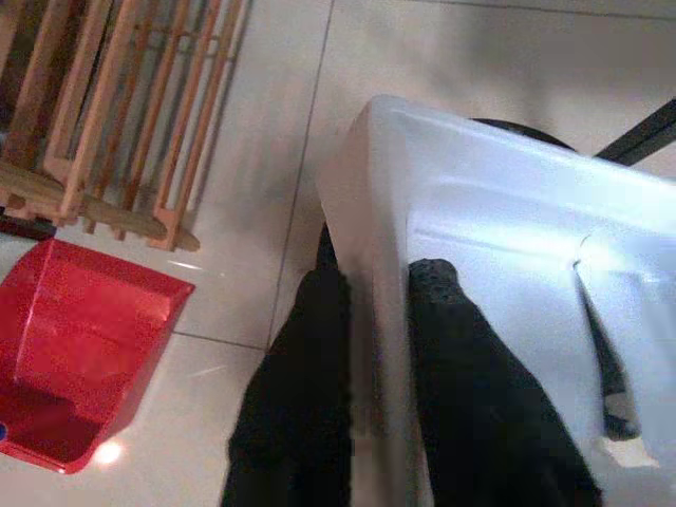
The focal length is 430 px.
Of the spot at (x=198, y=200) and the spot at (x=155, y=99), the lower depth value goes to the spot at (x=155, y=99).
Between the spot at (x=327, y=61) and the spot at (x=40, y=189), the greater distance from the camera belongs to the spot at (x=327, y=61).
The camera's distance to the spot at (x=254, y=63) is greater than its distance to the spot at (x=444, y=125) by 53.3 cm.
